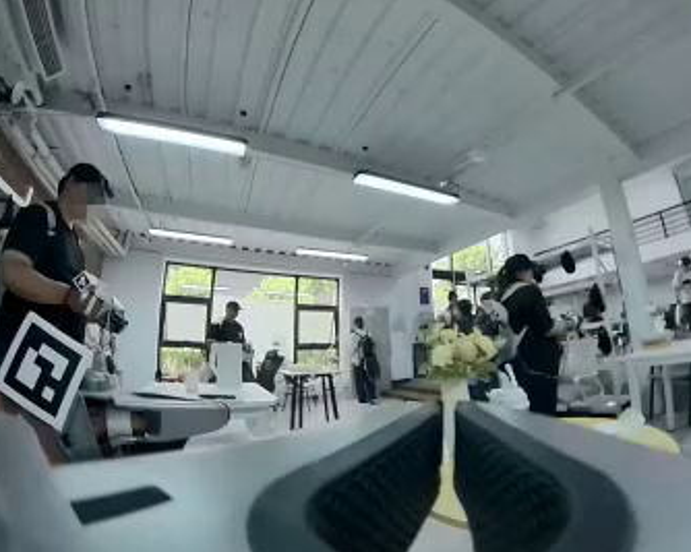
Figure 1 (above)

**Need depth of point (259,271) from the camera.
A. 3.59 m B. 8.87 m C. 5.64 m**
C. 5.64 m

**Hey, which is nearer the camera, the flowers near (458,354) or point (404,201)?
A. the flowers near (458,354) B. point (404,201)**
A. the flowers near (458,354)

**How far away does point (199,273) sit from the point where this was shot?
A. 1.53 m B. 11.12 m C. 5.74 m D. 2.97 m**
C. 5.74 m

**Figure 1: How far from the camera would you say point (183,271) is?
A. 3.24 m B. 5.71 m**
B. 5.71 m

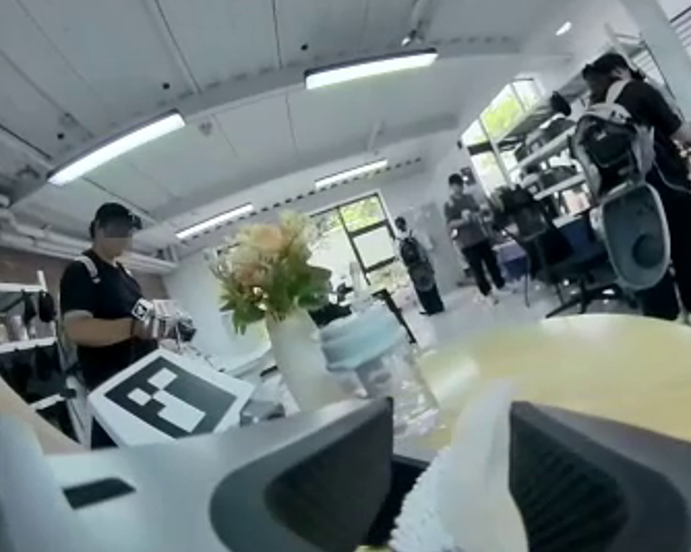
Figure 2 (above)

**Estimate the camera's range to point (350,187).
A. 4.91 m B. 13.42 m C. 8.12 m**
A. 4.91 m

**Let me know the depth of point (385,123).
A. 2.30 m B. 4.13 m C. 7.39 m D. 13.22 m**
B. 4.13 m

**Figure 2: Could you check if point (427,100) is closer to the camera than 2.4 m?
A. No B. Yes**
A. No

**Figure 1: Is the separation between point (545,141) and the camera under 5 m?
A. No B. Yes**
B. Yes

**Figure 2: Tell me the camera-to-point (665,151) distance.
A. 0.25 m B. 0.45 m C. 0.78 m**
C. 0.78 m

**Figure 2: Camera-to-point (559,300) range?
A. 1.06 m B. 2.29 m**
B. 2.29 m

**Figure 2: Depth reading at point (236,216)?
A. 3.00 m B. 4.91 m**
B. 4.91 m

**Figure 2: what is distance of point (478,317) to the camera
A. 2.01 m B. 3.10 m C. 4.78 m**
B. 3.10 m

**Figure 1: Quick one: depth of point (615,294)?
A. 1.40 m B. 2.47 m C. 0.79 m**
B. 2.47 m

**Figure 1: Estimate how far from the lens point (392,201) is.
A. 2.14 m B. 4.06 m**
B. 4.06 m

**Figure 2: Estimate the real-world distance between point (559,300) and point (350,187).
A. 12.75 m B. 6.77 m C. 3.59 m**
C. 3.59 m

